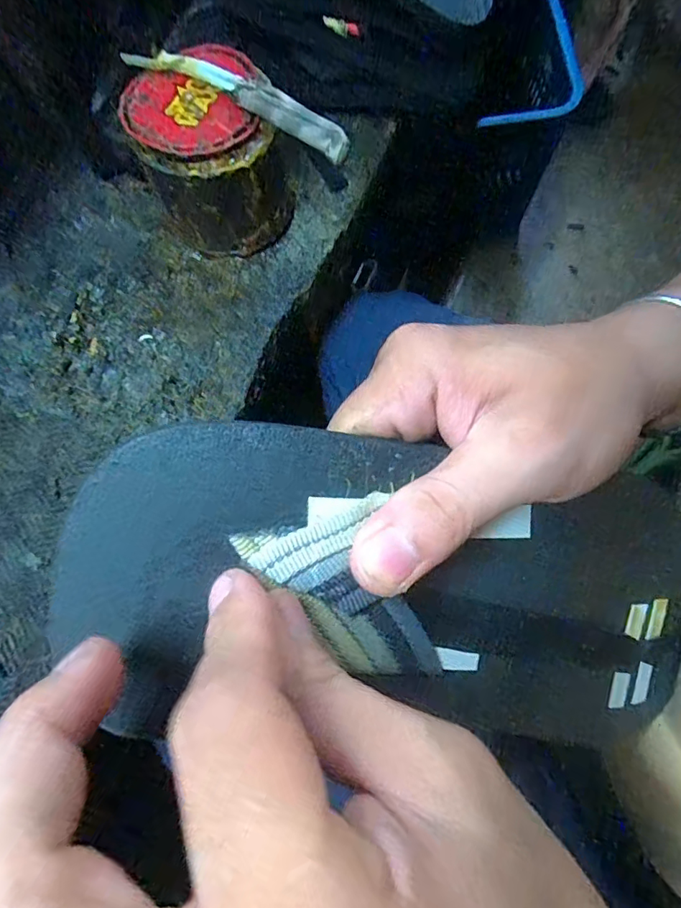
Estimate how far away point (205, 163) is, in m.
0.35
